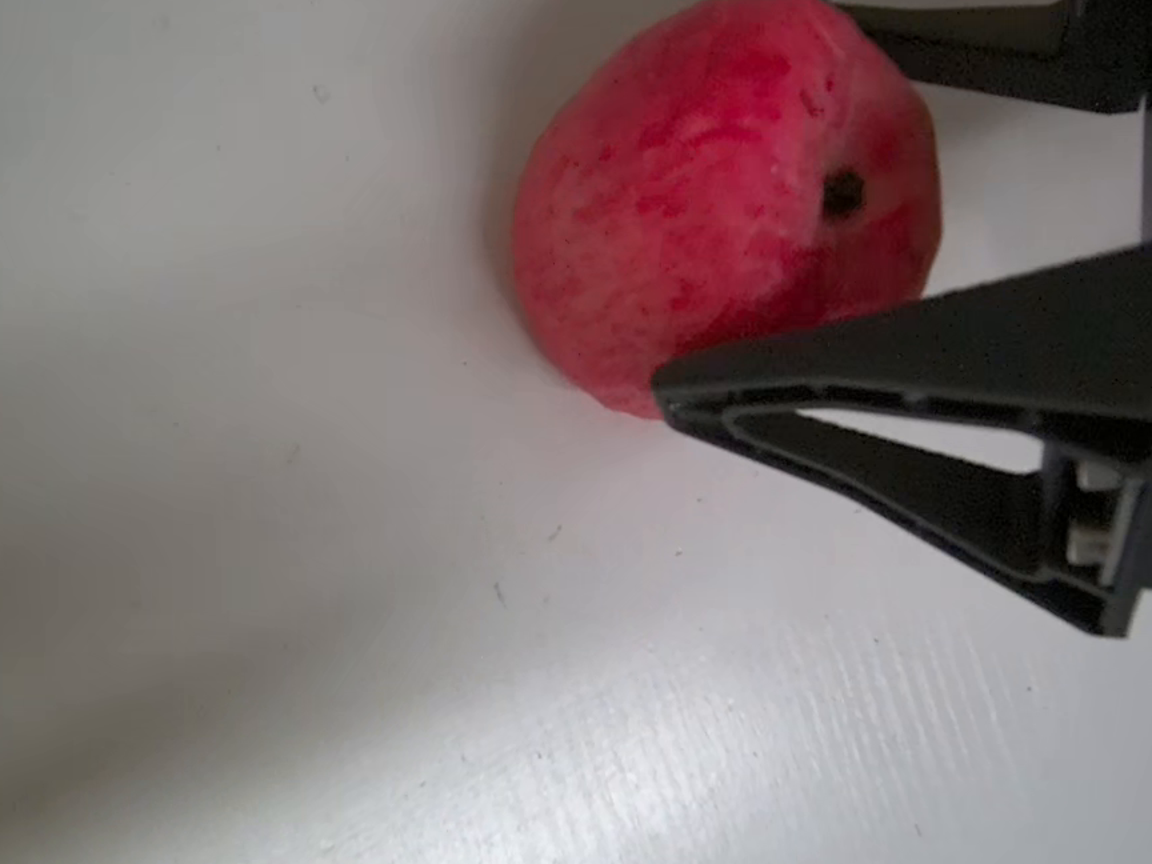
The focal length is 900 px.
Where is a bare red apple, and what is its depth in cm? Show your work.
Location: (732, 183)
Opposite edges: (515, 282), (919, 99)
Size in pixels = sqrt((919 - 515)^2 + (282 - 99)^2) = 444 px
Actual size ≈ 7.9 cm
Distance = focal length * actual size / size in pixels = 900 * 7.9 / 444 = 16.0 cm
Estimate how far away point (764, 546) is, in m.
0.214
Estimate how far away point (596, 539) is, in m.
0.197
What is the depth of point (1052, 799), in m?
0.246
